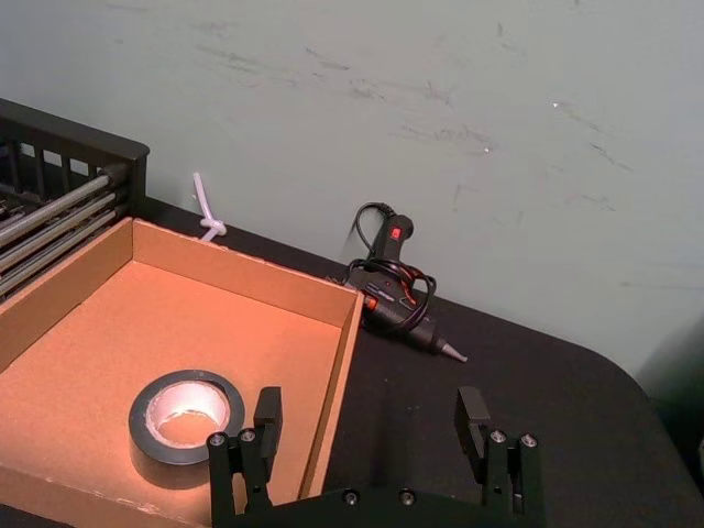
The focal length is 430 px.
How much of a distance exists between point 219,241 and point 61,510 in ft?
0.873

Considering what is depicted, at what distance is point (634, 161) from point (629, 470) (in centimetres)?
24.5

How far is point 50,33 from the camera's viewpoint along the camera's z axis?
0.397 meters

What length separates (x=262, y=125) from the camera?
1.311ft

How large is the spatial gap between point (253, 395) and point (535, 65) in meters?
0.323

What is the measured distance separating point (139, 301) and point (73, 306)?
0.140 feet

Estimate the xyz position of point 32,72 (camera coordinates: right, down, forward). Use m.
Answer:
(-0.314, -0.194, 0.419)

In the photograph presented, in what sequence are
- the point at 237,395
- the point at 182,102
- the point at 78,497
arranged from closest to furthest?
the point at 78,497 → the point at 237,395 → the point at 182,102

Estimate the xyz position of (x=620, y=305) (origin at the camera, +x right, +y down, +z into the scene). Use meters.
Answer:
(0.264, 0.035, 0.426)

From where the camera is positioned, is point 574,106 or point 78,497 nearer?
point 78,497

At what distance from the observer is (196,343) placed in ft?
1.012

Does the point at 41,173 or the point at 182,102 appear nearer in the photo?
the point at 41,173

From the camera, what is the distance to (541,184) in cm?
38.0

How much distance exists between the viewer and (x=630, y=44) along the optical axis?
31.7 cm

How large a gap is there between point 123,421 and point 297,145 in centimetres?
26.8

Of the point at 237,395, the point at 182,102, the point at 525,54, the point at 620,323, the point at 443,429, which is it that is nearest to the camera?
the point at 237,395

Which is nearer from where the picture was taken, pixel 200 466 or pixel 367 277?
pixel 200 466

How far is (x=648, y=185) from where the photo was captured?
0.365 meters

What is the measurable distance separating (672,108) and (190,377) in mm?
400

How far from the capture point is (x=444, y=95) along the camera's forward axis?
1.173 feet

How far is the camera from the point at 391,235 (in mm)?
389

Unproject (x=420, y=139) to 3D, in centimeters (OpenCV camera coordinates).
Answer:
(5.8, -11.5, 37.9)

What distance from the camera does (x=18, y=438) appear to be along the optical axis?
0.738ft
